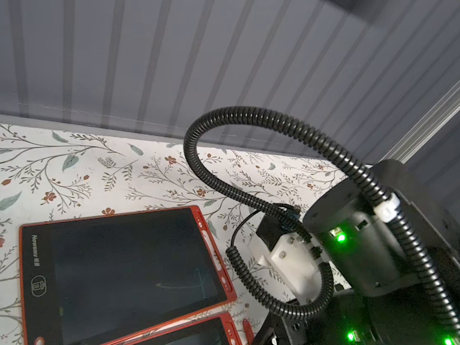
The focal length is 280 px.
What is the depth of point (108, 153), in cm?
42.7
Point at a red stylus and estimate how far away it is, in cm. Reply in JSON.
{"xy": [246, 326], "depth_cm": 34.3}
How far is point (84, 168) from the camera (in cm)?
39.4
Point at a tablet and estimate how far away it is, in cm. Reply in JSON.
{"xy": [123, 273], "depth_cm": 32.3}
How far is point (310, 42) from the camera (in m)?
0.483
